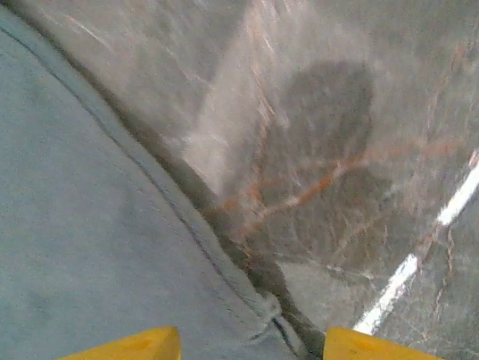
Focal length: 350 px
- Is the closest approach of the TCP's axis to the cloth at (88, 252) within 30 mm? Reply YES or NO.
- NO
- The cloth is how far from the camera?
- ~138 mm
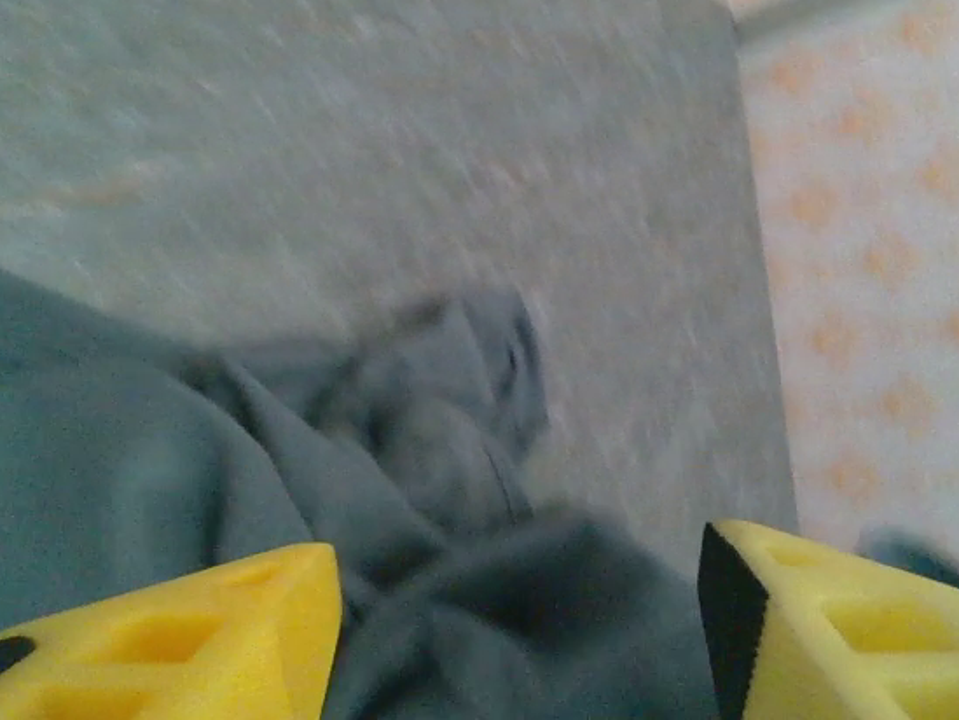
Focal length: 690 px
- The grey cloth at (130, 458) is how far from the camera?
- ~187 mm
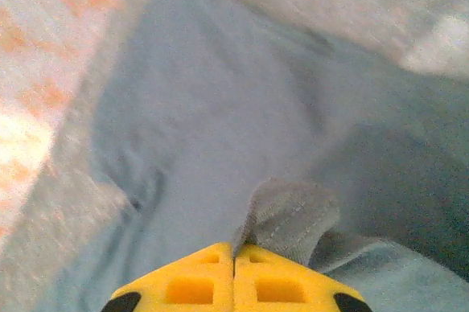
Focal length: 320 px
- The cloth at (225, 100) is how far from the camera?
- ~274 mm
